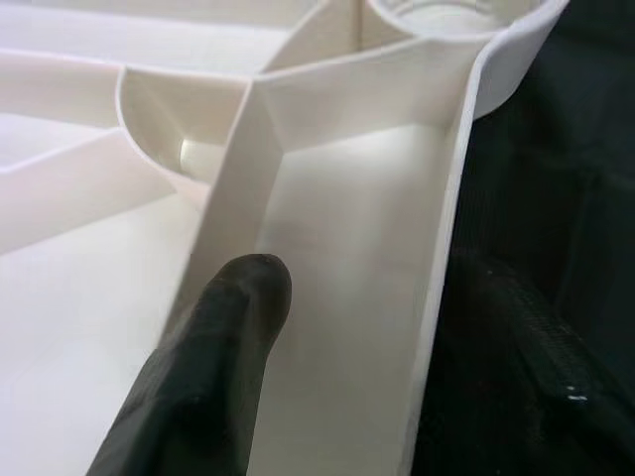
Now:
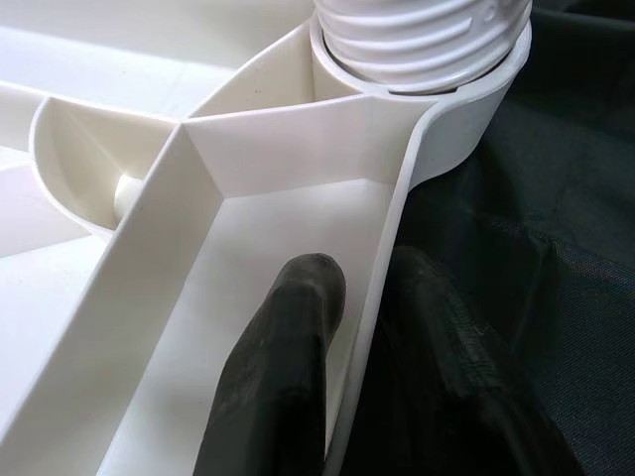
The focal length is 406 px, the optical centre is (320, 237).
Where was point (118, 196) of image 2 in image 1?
[184, 160]
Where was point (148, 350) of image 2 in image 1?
hidden
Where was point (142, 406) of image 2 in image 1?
hidden
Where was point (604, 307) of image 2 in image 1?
out of view
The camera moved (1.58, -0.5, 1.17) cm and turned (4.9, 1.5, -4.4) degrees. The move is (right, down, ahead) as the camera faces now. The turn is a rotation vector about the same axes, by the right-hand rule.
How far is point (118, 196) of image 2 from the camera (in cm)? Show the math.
Same point in image 1: (184, 160)
Lens distortion: small
Without the rotation = (184, 160) rotated by (-4.9, -1.5, 4.4) degrees = (179, 184)
Parallax in x = 179 - 118 = 61 px
Pixels from centre = 179 - 320 = -141 px
Depth = (focal length * move right - pixels from centre * move ahead) / parallax = (406 * 1.58 - (-141) * 1.17) / 61 = (641.48 - (-164.97)) / 61 = 806.45 / 61 = 13.2 cm
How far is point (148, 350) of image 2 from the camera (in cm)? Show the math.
Same point in image 1: hidden, so can't triangulate
Depth by eye ≈ 11.7 cm
